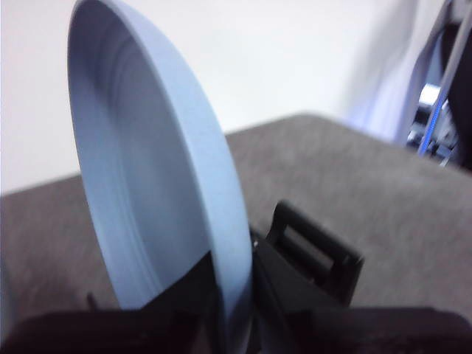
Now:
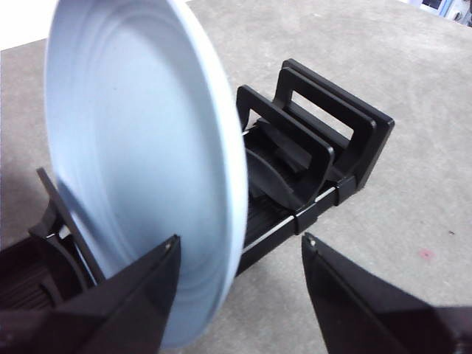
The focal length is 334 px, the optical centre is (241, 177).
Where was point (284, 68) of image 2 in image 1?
[277, 208]
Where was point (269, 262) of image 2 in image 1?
out of view
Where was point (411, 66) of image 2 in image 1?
[390, 199]
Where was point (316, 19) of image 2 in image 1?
[309, 155]
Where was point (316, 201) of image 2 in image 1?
hidden
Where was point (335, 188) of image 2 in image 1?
hidden
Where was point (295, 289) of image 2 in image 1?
out of view
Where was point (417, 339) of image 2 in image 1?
on the gripper
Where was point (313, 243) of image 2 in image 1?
on the gripper
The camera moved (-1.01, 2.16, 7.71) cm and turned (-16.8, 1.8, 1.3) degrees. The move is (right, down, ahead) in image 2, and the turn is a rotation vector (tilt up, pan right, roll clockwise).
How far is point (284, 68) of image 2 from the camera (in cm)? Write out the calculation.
In image 1: (277, 208)
Lens distortion: small
Corrected for the turn = (277, 208) rotated by (16.8, -1.8, -1.3) degrees = (266, 108)
Shift in y = 108 - 68 = 40 px
Pixels from centre = 108 - 177 = -69 px
Depth = (focal length * move down - pixels from centre * move ahead) / shift = (334 * 2.16 - (-69) * 7.71) / 40 = (721.44 - (-531.99)) / 40 = 1253.43 / 40 = 31.3 cm
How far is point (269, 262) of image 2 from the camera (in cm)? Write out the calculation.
In image 1: out of view, so can't triangulate
Depth: about 25.9 cm
